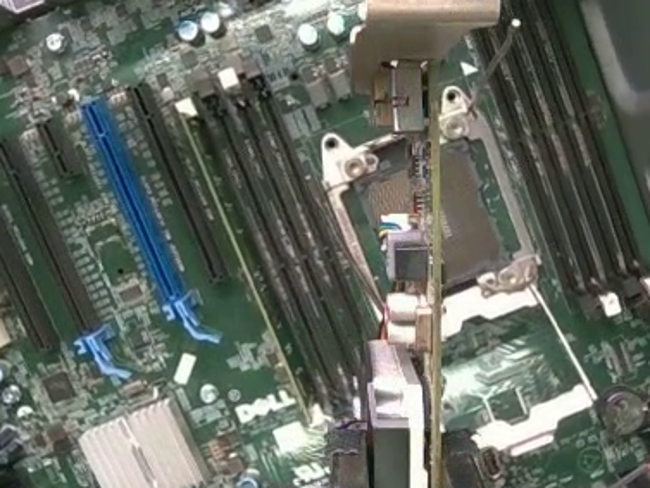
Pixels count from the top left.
[INFO] point-to-point distance the surface at x=392, y=188–the surface at x=126, y=276 (centimetres): 12
[INFO] camera range to the surface at x=518, y=209 (centimetres): 29
[INFO] distance the surface at x=202, y=162 to the surface at x=590, y=240 (centimetres): 17
[INFO] the surface at x=126, y=276 depth (centimetres): 30
[INFO] 3D distance between the surface at x=347, y=216 and the surface at x=30, y=107 (centimetres): 14
